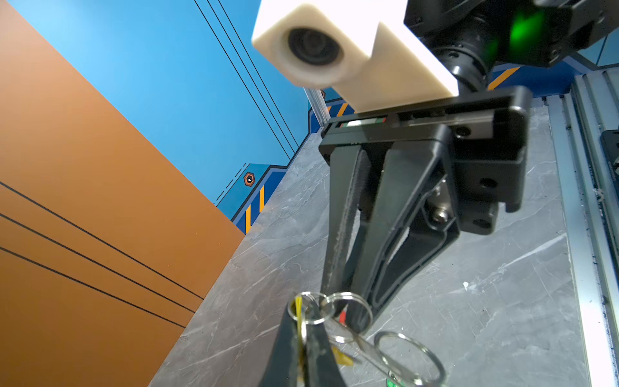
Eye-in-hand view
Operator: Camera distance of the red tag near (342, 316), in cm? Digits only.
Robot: 9.6
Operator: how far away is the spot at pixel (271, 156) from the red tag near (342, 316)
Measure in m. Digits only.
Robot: 0.726
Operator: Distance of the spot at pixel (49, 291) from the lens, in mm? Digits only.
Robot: 390
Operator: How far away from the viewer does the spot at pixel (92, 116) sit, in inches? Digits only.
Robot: 16.5
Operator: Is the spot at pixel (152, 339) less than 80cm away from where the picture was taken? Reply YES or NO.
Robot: YES
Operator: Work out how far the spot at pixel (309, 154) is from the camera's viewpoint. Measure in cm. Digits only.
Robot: 85.8
